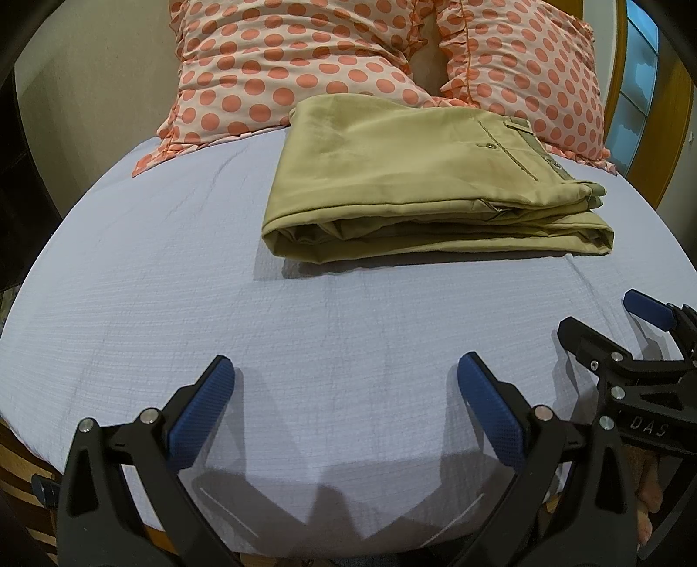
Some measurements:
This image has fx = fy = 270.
In this picture, how far from the camera is the spot at pixel (x=361, y=338), in mm? Roughly is fine.

124

Work out how far the spot at pixel (x=312, y=188) is from the camera's viewpoint. Give it in mm. Roughly is fine.

136

How far back from the lens is the spot at pixel (x=279, y=172), in mm? Roughly is fine.

145

For this image, determine the depth of the spot at pixel (x=184, y=223). Give it in mm. Roughly is fine.

183

Please report the distance between the lens and the spot at pixel (x=182, y=364). Give it in mm. Roughly is fine.

112

Estimate the distance between the camera and the spot at pixel (x=479, y=90). Give it in mm. Roughly is fine.

311

how far apart the spot at pixel (x=277, y=427) and the spot at pixel (x=279, y=172)
Give it in mm. Roughly is fine.

135

